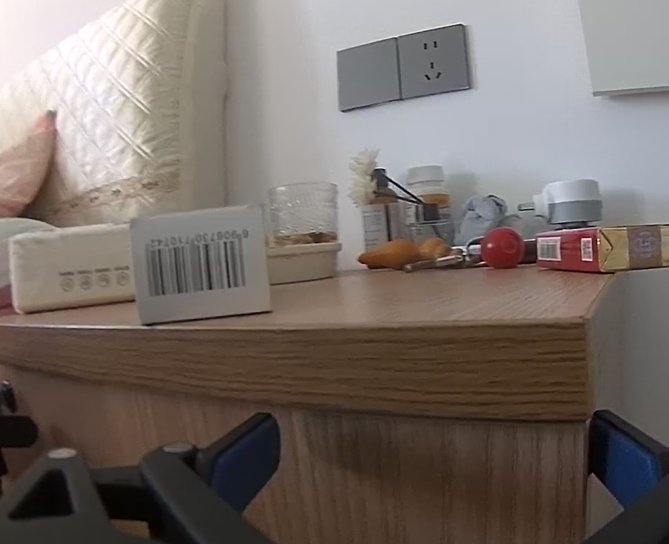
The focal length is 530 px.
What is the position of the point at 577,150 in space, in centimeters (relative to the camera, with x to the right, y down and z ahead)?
(26.2, -13.8, 53.0)

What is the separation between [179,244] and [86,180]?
25.03 inches

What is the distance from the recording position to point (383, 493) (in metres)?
0.15

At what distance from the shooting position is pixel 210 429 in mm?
188

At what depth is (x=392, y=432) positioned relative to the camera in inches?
5.74

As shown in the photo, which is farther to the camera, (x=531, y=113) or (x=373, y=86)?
(x=373, y=86)

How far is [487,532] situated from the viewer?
133 mm

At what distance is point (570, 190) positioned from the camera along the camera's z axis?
477 millimetres

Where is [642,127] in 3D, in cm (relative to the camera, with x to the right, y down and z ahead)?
(32.6, -16.2, 48.9)

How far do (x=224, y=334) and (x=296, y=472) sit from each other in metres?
0.05

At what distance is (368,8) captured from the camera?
64.5 cm

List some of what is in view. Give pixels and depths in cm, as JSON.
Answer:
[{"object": "tissue pack", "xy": [71, 269], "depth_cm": 36.1}, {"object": "grey plug", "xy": [570, 200], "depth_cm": 47.7}, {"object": "tray", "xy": [304, 264], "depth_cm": 44.7}, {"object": "nightstand", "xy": [315, 350], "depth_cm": 15.0}, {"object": "red ball", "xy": [503, 247], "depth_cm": 35.1}]

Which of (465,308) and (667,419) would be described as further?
(667,419)

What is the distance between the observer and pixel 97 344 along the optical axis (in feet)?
0.70

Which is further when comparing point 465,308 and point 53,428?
point 53,428

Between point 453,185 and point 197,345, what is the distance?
1.594 feet

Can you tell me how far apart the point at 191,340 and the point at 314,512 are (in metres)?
0.07

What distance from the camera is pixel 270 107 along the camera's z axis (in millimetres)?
729
